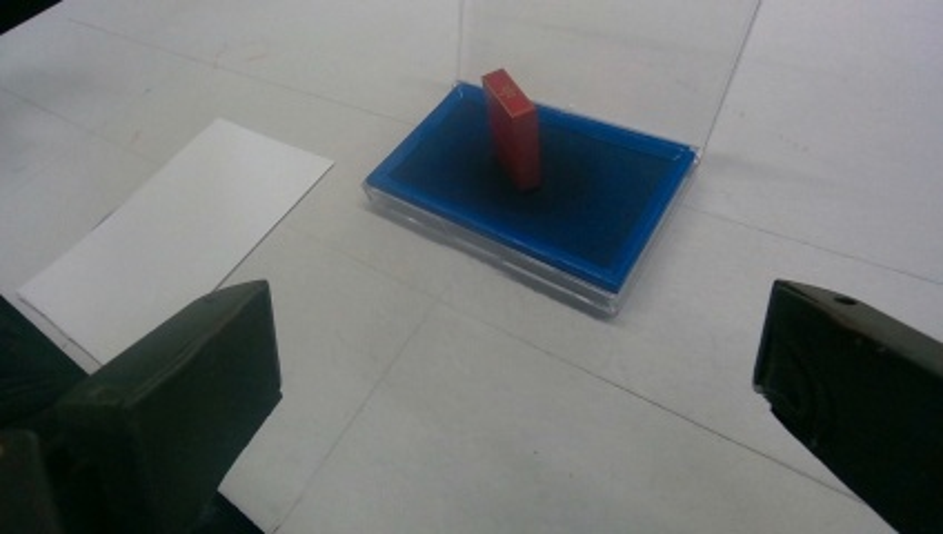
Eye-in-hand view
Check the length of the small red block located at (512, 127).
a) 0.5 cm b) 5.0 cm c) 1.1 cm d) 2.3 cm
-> b)
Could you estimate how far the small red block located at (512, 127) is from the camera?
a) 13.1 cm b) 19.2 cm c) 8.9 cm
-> b)
